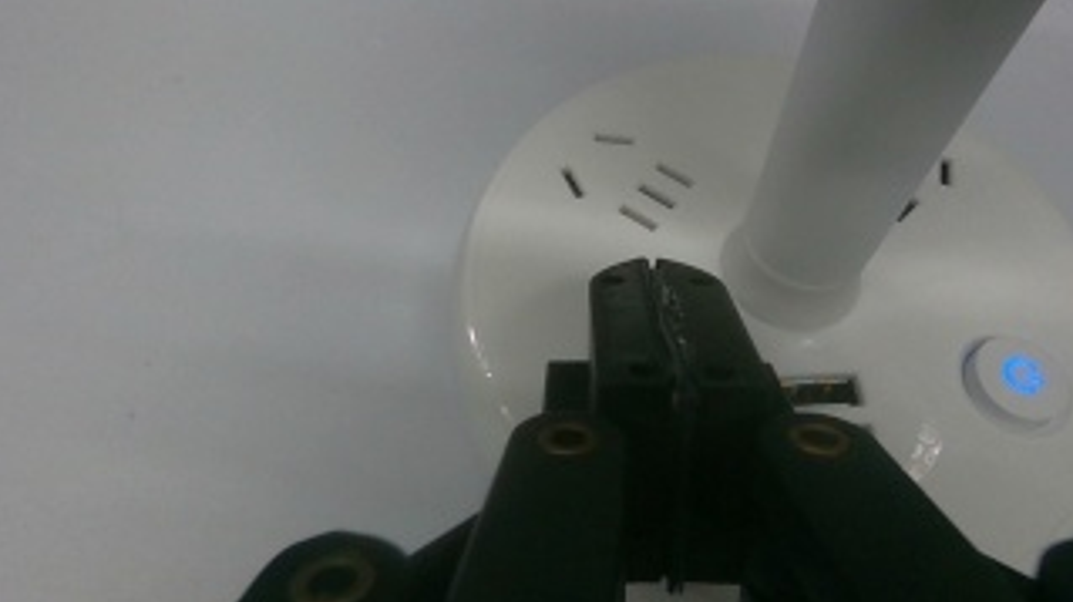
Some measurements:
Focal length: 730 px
Please work out how wide the button is. In cm, please. Leave out the unit. -> 1.7
the depth at the button in cm? Leave out the unit. -> 11.9
